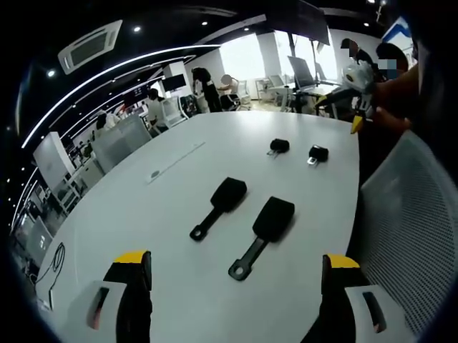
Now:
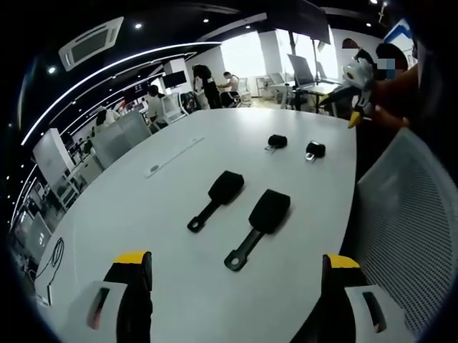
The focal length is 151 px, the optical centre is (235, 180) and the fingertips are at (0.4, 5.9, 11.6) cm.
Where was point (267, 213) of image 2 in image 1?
[271, 221]
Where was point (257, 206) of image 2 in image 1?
[261, 214]
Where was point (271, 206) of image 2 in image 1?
[275, 213]
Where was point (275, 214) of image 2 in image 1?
[280, 222]
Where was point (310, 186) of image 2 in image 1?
[313, 192]
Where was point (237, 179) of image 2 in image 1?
[240, 186]
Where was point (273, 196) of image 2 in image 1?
[277, 204]
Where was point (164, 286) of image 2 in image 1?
[166, 293]
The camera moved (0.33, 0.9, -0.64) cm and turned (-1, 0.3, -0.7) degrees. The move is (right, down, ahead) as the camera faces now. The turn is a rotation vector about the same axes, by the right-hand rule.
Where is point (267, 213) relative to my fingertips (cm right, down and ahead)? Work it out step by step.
In image 1: (271, 221)
Lens distortion: small
Corrected for the turn = (271, 221) rotated by (1, -0.3, 0.7) degrees = (270, 219)
Disparity in y = 219 − 213 = 6 px, too small to triangulate
Estimated depth ≈ 23.9 cm
Right of the camera ≈ 5.3 cm
Down from the camera ≈ 5.4 cm
From the fingertips = (right, down, depth) − fingertips = (5.3, 5.4, 23.9) − (0.4, 5.9, 11.6) = (4.9, -0.5, 12.3) cm
Would closing now pinch that exact spot? no
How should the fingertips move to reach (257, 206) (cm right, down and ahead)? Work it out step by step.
In image 1: (261, 214)
Lens distortion: small
Corrected for the turn = (261, 214) rotated by (1, -0.3, 0.7) degrees = (260, 212)
Disparity in y = 212 − 206 = 6 px, too small to triangulate
Estimated depth ≈ 25.4 cm
Right of the camera = (x − centre x) × depth / focal length = (257 − 235) × 25.4 / 151 = 3.7 cm
Down from the camera = (y − centre y) × depth / focal length = (206 − 180) × 25.4 / 151 = 4.4 cm
From the fingertips = (right, down, depth) − fingertips = (3.7, 4.4, 25.4) − (0.4, 5.9, 11.6) = (3.3, -1.5, 13.8) cm
Would closing now pinch that exact spot? no
